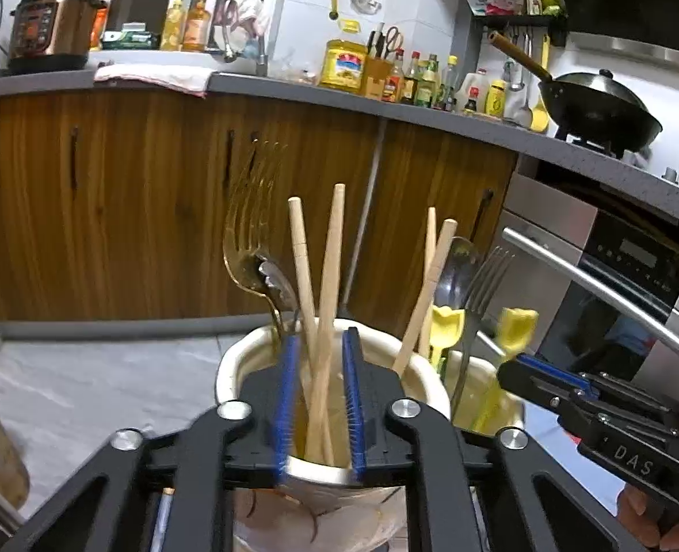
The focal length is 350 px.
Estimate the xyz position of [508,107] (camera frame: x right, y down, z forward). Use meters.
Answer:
(0.656, -0.630, 1.132)

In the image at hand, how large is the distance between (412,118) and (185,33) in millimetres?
974

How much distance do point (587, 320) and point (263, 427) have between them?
1.990 feet

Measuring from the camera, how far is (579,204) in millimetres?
492

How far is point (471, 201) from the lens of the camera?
71.2 centimetres

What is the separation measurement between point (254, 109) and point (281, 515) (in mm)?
874

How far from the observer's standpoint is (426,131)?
816 millimetres

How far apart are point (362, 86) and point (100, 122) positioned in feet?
3.216

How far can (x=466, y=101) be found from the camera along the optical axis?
1154 millimetres

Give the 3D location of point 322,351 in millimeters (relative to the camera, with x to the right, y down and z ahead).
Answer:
(-7, 30, 140)

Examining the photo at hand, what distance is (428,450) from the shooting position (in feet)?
0.224

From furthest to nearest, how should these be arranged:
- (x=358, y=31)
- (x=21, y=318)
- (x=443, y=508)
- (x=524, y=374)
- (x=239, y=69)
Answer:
(x=358, y=31)
(x=239, y=69)
(x=21, y=318)
(x=524, y=374)
(x=443, y=508)

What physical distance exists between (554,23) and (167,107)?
49.01 inches

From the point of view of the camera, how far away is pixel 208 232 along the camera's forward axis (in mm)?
903

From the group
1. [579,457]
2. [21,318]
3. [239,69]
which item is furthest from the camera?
[239,69]

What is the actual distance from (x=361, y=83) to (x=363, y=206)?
0.565 meters

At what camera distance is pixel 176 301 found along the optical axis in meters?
0.961

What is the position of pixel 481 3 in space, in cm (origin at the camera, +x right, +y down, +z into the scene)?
(58.1, -106.2, 101.1)

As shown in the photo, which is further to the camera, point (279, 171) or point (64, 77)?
point (279, 171)

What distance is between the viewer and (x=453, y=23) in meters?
1.182

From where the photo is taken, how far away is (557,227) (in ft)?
1.757

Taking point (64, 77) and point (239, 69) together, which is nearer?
point (64, 77)
